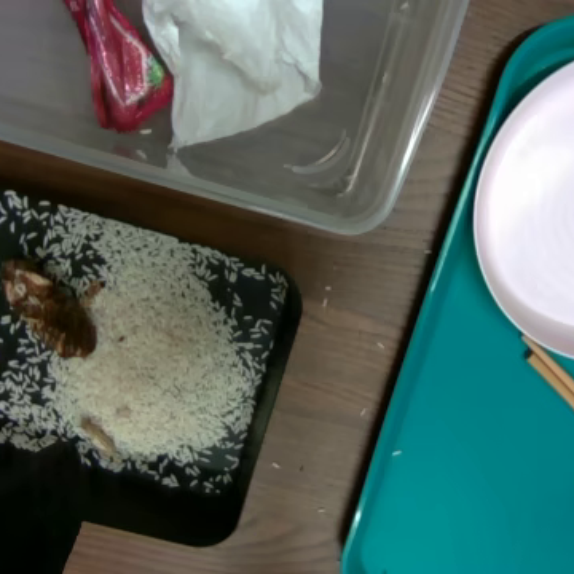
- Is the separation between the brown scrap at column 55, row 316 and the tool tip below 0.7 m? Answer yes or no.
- yes
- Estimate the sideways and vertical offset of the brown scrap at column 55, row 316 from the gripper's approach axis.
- left: 0.165 m, down: 0.076 m
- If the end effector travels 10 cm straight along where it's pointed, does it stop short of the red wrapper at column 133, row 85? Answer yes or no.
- yes
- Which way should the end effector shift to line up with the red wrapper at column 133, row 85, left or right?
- left
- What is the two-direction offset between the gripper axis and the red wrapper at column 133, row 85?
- left: 0.108 m, up: 0.048 m
